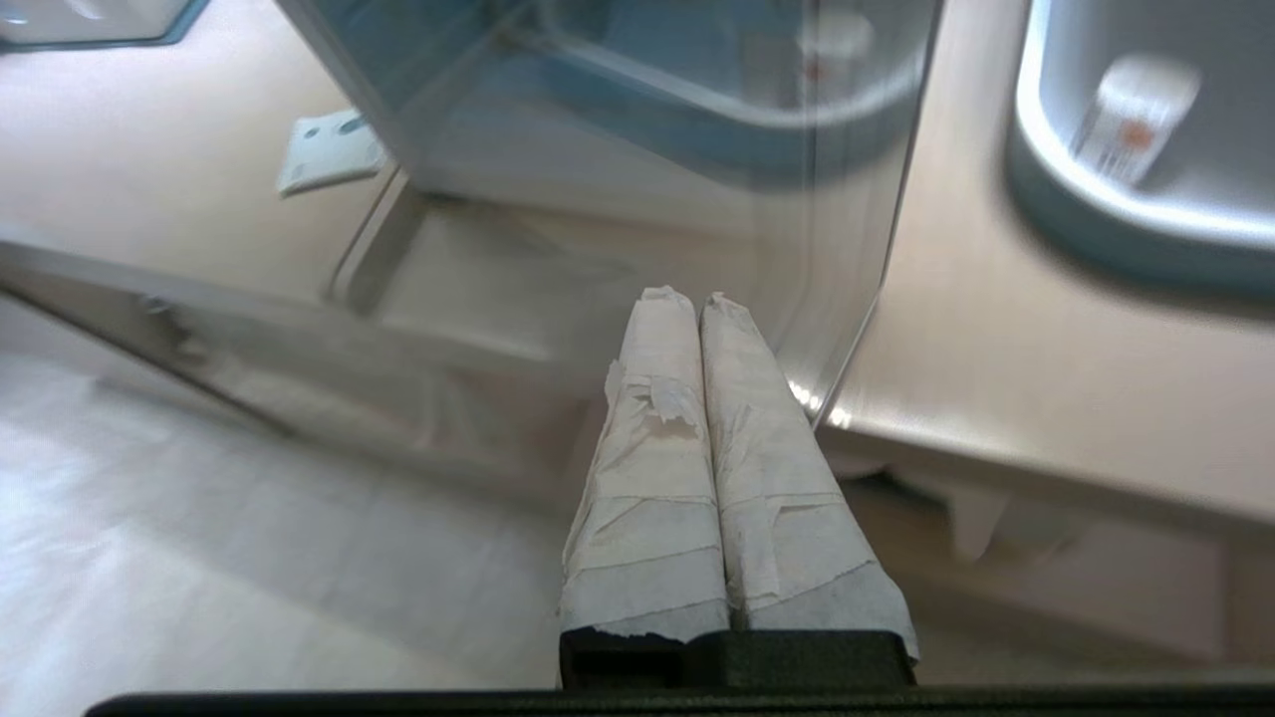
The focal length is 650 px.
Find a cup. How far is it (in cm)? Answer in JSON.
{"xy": [1135, 119], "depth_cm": 37.8}
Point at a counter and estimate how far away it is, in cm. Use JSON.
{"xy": [996, 338], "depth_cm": 39.5}
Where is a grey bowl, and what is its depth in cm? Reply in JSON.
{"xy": [1095, 215], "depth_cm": 37.7}
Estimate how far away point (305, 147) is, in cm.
63.5
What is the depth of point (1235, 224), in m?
0.34
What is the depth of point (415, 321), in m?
0.51
